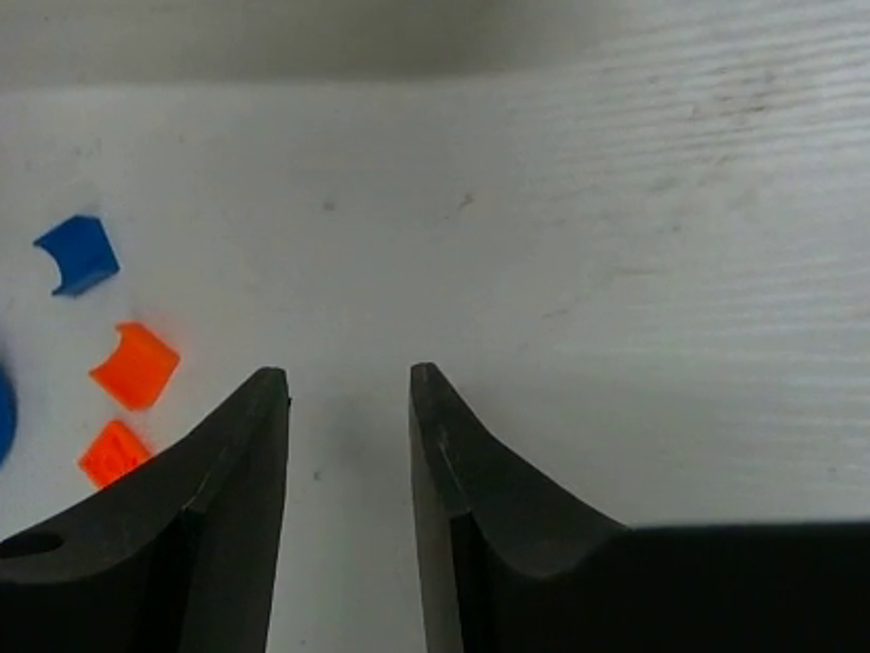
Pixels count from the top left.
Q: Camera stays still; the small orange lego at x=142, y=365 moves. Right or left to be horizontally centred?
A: right
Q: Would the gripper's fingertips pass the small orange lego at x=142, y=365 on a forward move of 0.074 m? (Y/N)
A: Y
